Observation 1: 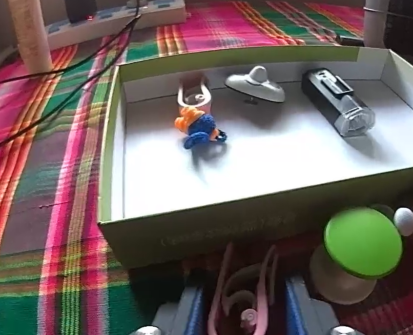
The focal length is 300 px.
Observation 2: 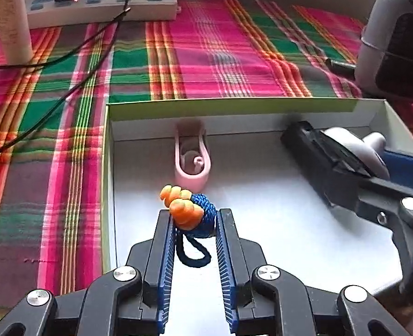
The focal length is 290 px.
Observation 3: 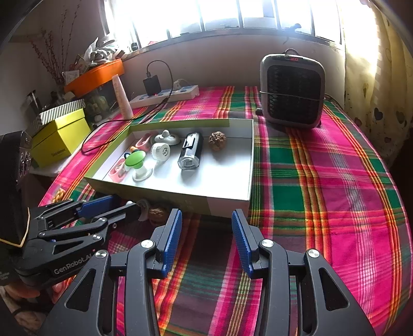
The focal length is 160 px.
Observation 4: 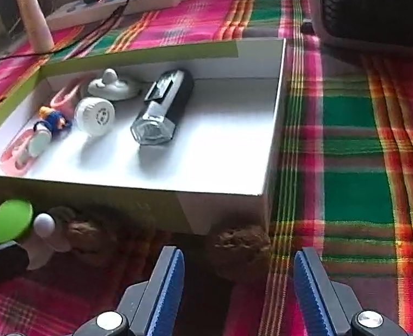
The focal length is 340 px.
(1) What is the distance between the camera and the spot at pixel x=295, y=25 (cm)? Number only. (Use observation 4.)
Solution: 32.5
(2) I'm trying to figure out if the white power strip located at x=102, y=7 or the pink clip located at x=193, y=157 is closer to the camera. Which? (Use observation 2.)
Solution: pink clip
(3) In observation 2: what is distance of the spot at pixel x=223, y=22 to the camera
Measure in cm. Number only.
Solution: 35.1
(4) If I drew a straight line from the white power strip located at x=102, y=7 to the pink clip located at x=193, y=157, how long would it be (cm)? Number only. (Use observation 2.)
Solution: 26.0
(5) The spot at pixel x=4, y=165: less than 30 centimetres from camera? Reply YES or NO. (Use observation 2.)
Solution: YES.
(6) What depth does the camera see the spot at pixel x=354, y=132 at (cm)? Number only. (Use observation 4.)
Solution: 19.7
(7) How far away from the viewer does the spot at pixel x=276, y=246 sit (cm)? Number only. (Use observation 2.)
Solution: 16.4
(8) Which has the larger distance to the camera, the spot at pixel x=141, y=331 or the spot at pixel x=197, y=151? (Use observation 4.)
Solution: spot at pixel x=197, y=151
